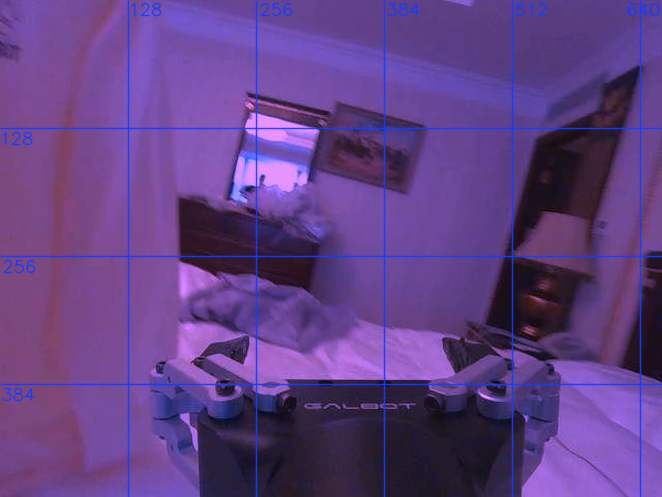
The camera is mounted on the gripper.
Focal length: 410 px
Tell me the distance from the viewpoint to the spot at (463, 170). 11.6 feet
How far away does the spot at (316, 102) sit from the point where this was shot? 11.7 feet
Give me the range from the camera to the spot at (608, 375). 4.8 feet
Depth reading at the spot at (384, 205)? 11.8 feet
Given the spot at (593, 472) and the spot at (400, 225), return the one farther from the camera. The spot at (400, 225)
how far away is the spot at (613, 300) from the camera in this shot 6.7 feet
